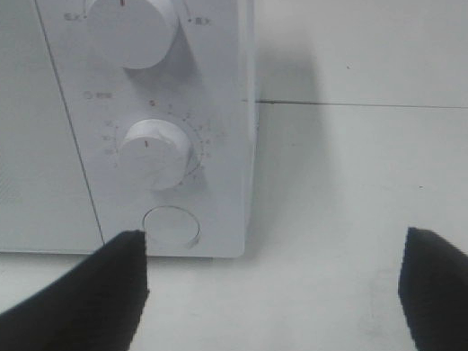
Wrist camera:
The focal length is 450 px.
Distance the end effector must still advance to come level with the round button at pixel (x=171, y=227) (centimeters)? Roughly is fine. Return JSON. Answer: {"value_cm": 15}
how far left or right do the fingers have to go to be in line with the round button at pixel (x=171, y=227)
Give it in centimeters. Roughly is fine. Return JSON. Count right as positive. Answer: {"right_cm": -6}
